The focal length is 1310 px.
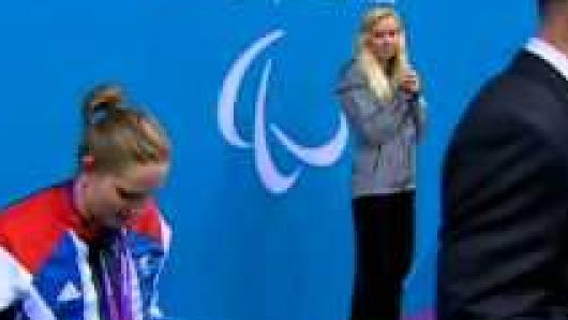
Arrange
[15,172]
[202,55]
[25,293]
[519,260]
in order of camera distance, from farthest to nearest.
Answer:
[202,55] → [15,172] → [25,293] → [519,260]

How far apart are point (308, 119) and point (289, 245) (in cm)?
47

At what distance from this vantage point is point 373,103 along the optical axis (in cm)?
453

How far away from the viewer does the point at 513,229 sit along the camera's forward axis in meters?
1.41

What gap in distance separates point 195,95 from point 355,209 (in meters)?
0.75

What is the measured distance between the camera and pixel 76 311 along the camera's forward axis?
2246mm

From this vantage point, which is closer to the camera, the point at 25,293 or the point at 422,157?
the point at 25,293

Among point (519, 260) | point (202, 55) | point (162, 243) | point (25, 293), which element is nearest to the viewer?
point (519, 260)

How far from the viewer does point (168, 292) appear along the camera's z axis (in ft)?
13.9

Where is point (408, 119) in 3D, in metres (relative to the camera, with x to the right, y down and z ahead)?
(0.44, -0.14, 4.61)

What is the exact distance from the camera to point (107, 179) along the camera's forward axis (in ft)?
7.38

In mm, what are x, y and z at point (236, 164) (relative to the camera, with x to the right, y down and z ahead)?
(-164, 17, 4498)

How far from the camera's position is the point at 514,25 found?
19.7 feet

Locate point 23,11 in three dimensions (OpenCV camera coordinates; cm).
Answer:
(-71, -40, 359)

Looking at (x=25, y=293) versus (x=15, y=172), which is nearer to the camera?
(x=25, y=293)

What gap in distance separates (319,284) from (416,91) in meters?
0.86

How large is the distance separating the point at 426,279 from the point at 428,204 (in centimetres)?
36

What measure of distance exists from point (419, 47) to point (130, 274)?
3200 millimetres

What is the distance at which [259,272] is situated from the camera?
465 cm

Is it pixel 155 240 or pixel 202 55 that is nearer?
pixel 155 240

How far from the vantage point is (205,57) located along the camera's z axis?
4.29 m

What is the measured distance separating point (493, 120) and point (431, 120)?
4141mm

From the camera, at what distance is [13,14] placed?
356cm
